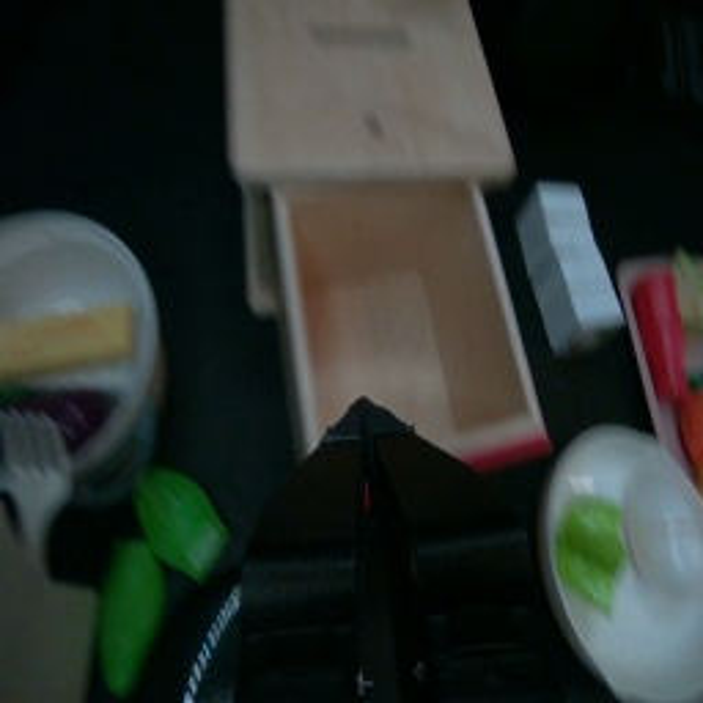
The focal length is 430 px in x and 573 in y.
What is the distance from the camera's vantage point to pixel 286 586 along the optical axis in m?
0.070

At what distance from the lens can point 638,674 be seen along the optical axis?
24.7 centimetres

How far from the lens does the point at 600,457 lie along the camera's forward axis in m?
0.286

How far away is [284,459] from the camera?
0.264 meters

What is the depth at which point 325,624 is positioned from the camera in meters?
0.071

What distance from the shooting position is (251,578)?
0.071 meters

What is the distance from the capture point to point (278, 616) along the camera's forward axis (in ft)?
0.230

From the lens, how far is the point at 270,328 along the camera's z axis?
11.35 inches

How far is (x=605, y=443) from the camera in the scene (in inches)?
11.22
